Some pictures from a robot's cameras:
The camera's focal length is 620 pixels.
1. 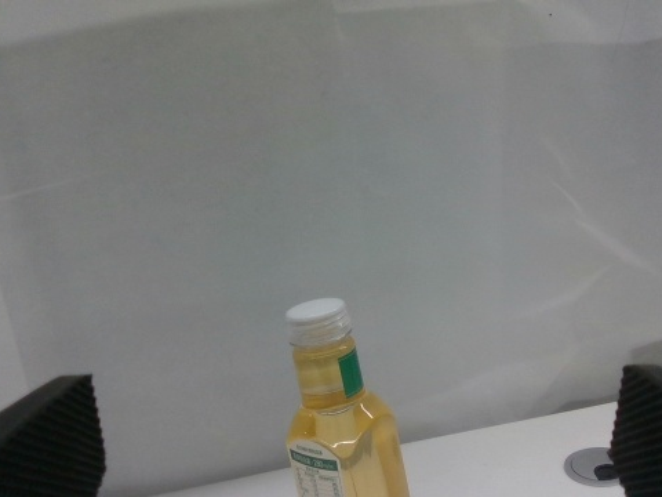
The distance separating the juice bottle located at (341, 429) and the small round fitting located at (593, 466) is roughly 0.262 m.
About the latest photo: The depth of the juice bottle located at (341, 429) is 0.361 m.
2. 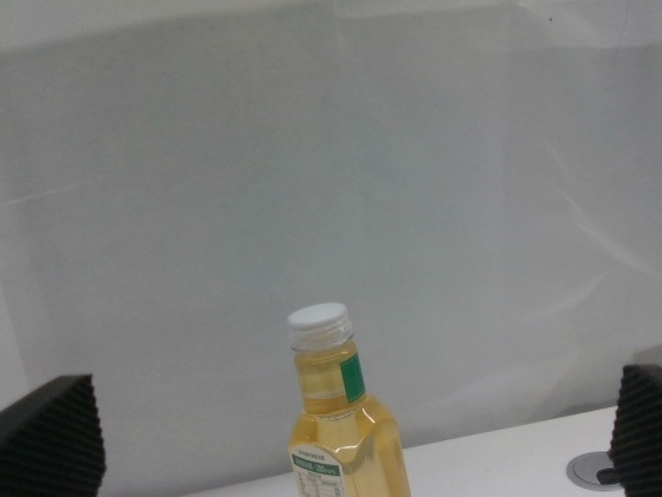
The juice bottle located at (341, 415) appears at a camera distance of 0.365 m.
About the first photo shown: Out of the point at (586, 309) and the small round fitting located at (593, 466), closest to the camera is the small round fitting located at (593, 466).
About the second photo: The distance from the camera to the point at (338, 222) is 0.576 m.
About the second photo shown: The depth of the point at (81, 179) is 0.550 m.
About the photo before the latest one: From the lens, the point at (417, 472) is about 0.550 m away.
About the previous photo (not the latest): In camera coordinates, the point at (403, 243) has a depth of 0.588 m.
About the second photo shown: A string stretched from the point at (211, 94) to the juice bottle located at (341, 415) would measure 0.313 m.
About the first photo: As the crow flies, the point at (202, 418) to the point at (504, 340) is 0.306 m.
